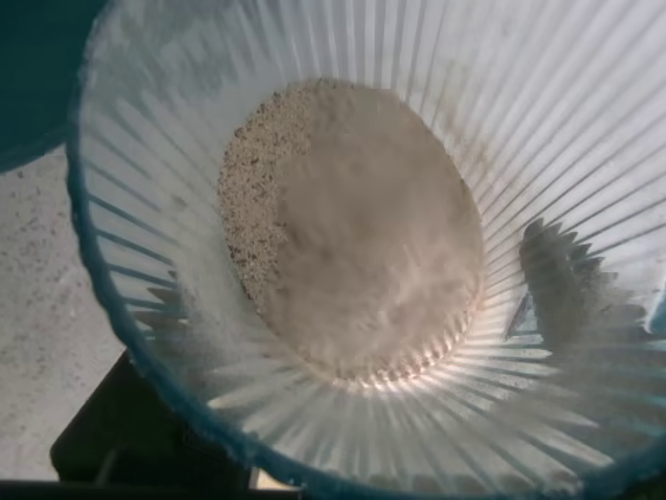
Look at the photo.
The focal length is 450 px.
1. What's the depth of the point at <63, 203> in this frame?
~9.0 inches
2. In this picture, how far from the camera is the point at <47, 88>?
~4.5 inches
3. Compute the norm of the vector from the point at <0, 196> to the point at <63, 203>.
~1.2 inches
4. Is the point at <68, 324> in front of the point at <4, 85>, as seen from the camera? Write 1 for yes and 0 for no.
0
5. Could you estimate how far the point at <11, 100> is from the camera?
~4.4 inches
6. Compare the point at <56, 342> with the point at <0, 196>: which one is closer to the camera?
the point at <0, 196>
